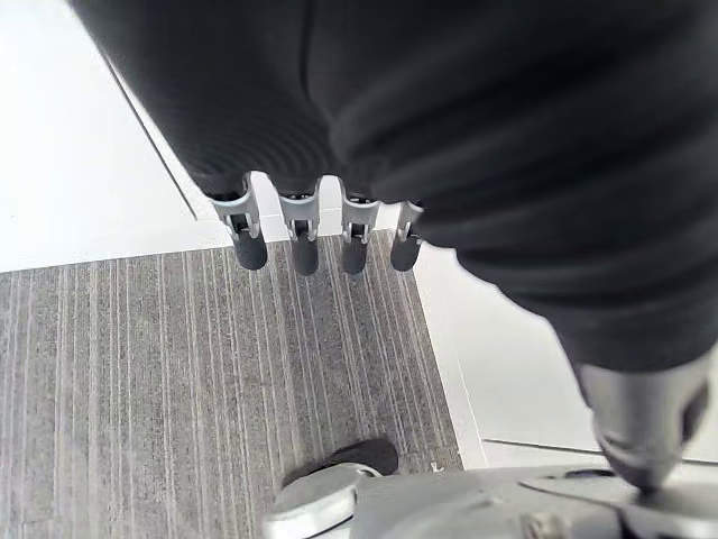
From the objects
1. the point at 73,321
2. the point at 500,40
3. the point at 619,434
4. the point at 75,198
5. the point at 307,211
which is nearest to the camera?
the point at 500,40

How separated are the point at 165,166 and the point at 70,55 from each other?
15.6cm

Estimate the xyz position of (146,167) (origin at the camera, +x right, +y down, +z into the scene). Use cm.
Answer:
(-29.3, -14.6, 44.7)

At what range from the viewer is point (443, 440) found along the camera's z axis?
1.852ft

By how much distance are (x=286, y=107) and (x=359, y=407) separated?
556mm

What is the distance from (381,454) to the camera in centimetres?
54.0

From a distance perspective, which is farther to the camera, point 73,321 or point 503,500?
point 73,321

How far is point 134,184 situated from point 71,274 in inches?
9.58

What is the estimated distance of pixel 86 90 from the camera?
1.112 feet

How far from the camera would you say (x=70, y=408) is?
0.516m

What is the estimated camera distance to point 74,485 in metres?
0.489

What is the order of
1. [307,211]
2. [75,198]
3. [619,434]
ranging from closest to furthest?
[619,434] < [307,211] < [75,198]

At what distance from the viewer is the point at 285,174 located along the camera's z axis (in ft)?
0.286

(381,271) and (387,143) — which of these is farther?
(381,271)

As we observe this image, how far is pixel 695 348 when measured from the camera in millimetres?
70

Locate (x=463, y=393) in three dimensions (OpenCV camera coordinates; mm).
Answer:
(147, 178, 531)

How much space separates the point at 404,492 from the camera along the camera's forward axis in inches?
4.46

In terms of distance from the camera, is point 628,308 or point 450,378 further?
point 450,378

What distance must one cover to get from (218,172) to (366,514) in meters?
0.115

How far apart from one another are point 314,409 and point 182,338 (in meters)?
0.249

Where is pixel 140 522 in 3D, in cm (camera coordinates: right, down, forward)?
(-33.0, 35.1, 48.7)

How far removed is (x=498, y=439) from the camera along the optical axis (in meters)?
0.465

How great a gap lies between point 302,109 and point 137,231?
2.001ft
